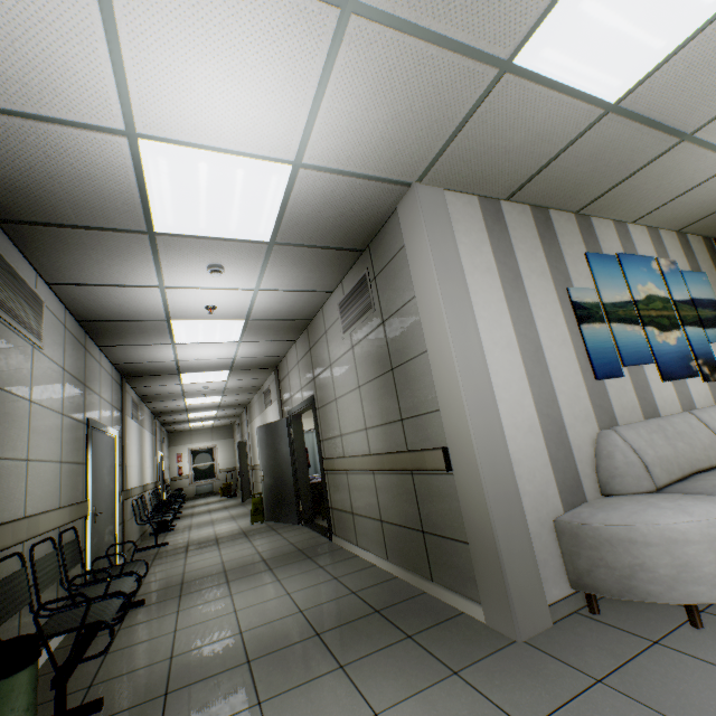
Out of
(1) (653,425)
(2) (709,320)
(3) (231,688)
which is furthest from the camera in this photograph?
(2) (709,320)

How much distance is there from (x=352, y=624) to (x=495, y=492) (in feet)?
4.97

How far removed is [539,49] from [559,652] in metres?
3.41

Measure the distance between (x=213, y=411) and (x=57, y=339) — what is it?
386 inches

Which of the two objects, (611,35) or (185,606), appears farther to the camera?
(185,606)

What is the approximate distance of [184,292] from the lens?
4.09 meters

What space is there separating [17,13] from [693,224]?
6.39 meters

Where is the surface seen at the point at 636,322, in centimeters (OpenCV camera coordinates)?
(284, -36, 365)

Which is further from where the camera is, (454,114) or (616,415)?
(616,415)

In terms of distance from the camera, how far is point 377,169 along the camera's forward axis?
271 centimetres

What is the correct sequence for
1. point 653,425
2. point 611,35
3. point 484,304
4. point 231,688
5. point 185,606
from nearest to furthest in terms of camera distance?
point 611,35, point 231,688, point 484,304, point 653,425, point 185,606

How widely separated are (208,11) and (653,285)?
4.70 meters

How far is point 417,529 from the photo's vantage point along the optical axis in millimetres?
3193

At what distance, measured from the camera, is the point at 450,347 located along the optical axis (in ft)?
8.60

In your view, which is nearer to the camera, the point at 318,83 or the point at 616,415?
the point at 318,83

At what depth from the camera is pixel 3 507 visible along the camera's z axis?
2523 millimetres

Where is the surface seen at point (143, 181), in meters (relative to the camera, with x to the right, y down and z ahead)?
(-1.49, -1.22, 2.49)

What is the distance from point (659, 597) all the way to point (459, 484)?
124cm

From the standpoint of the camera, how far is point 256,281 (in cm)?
411

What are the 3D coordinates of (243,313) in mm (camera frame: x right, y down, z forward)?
(-1583, -610, 4941)

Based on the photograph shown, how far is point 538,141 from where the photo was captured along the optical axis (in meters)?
2.70

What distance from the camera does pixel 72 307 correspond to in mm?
3996

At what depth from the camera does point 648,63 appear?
7.26ft
